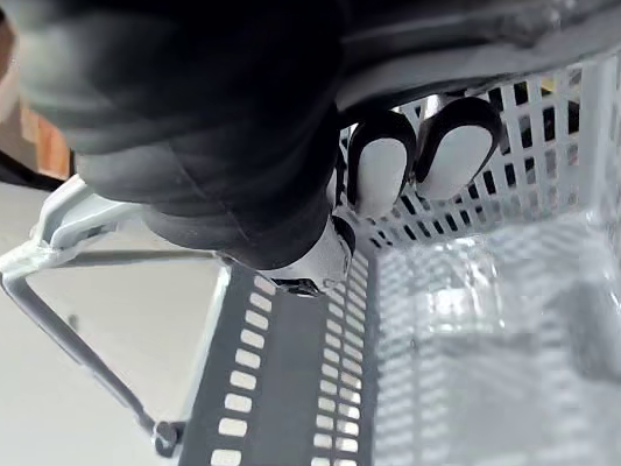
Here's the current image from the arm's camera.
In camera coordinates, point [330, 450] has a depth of 278mm.
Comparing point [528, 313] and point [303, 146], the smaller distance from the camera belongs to point [303, 146].
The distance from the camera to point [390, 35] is 66mm.
